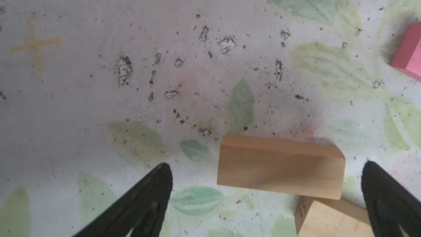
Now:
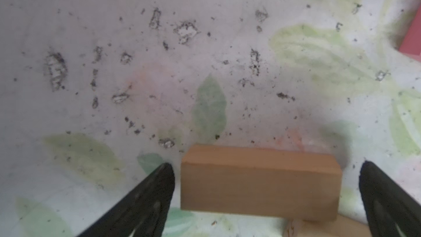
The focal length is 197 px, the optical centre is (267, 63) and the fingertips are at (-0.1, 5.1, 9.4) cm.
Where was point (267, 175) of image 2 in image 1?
[287, 159]
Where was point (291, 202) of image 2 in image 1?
[305, 182]
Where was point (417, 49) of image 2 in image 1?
[403, 65]
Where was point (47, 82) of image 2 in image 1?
[115, 79]
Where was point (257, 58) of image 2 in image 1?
[280, 67]
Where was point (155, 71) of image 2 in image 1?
[200, 74]
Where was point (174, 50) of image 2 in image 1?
[216, 58]
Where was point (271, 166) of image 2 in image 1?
[290, 151]
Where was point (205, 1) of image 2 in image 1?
[243, 22]
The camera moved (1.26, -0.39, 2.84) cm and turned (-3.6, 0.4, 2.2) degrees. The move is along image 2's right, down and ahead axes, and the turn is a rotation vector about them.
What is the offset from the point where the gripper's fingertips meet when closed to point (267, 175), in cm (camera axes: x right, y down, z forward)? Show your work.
In image 1: (287, 159)
Lens distortion: small
Without the rotation = (287, 159) rotated by (3.6, -0.4, -2.2) degrees = (288, 143)
Parallax in y = 143 - 175 = -32 px
Pixels from centre = 143 - 63 = 80 px
Depth = (focal length · move down - pixels from centre · move ahead) / parallax = (197 · (-0.39) - 80 · 2.84) / (-32) = (-76.83 - 227.2) / (-32) = -304.03 / (-32) = 9.5 cm
Right of the camera ≈ 0.0 cm
Down from the camera ≈ 5.1 cm
Offset = (right, down, depth) - fingertips = (0.0, 5.1, 9.5) - (-0.1, 5.1, 9.4) = (0.1, 0.0, 0.1) cm
Is that point where the fingertips would close? yes
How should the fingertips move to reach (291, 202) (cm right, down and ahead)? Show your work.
In image 1: (305, 182)
Lens distortion: small
Without the rotation = (305, 182) rotated by (3.6, -0.4, -2.2) degrees = (306, 164)
Parallax in y = 164 - 202 = -38 px
Pixels from centre = 164 - 63 = 101 px
Depth = (focal length · move down - pixels from centre · move ahead) / parallax = (197 · (-0.39) - 101 · 2.84) / (-38) = (-76.83 - 286.84) / (-38) = -363.67 / (-38) = 9.6 cm
Right of the camera ≈ 1.2 cm
Down from the camera ≈ 6.3 cm
Offset = (right, down, depth) - fingertips = (1.2, 6.3, 9.6) - (-0.1, 5.1, 9.4) = (1.3, 1.2, 0.2) cm
Is that point where the fingertips would close? maybe
